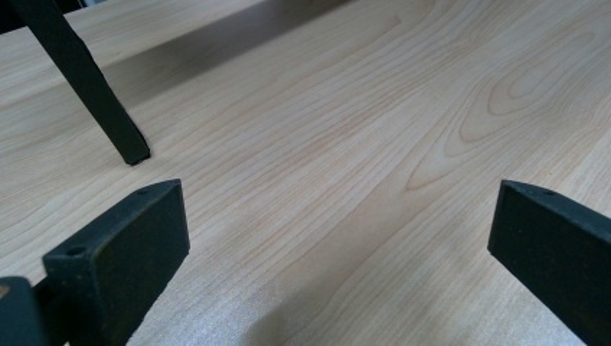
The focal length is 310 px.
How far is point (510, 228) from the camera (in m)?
0.09
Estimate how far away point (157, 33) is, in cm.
43.9
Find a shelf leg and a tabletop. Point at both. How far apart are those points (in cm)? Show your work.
Shelf leg: pixel (92, 92), depth ≈ 22.2 cm
Tabletop: pixel (324, 144), depth ≈ 26.2 cm
Gap across the image ≈ 17.1 cm
Depth gap = 26.2 − 22.2 = 4.0 cm
Straight-line distance = √(gap across the image² + depth gap²) = √(17.1² + 4.0²) = 17.6 cm
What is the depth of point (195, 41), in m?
0.41
